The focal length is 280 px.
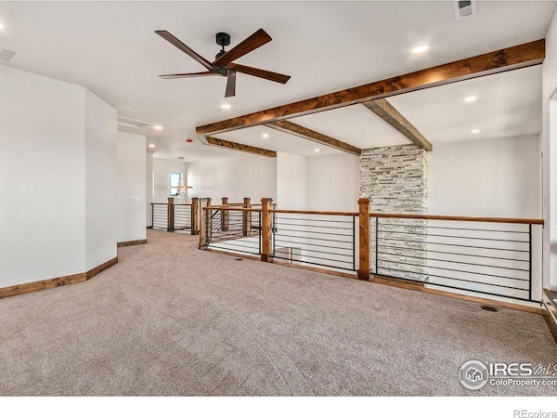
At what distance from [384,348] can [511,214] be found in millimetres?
6452

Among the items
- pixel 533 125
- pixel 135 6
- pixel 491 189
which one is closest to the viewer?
pixel 135 6

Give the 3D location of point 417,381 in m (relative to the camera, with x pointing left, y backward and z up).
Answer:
(-0.83, -1.68, -1.03)

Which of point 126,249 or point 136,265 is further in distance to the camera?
point 126,249

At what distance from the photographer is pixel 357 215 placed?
12.8 feet

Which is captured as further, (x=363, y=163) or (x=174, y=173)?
(x=174, y=173)

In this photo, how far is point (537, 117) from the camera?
16.5ft

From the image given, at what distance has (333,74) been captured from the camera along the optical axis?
3.43 meters

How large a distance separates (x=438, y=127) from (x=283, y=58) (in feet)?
14.0

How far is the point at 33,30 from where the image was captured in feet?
8.05

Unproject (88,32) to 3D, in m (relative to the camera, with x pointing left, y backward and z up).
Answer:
(1.71, -2.49, 1.59)

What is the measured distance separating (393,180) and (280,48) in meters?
5.77

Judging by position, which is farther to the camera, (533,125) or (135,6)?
(533,125)

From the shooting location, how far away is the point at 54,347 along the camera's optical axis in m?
2.06

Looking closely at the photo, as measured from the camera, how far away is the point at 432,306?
9.28 ft

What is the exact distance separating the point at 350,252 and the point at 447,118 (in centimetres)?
528

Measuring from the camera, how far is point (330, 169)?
929cm

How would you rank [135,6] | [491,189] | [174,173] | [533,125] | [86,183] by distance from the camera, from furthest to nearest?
[174,173] → [491,189] → [533,125] → [86,183] → [135,6]

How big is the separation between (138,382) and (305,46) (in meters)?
3.11

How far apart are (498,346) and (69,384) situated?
2.93 metres

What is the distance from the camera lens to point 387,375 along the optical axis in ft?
5.70

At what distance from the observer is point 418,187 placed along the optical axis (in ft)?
23.5

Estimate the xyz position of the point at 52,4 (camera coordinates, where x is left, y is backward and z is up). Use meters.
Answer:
(1.75, -2.13, 1.58)
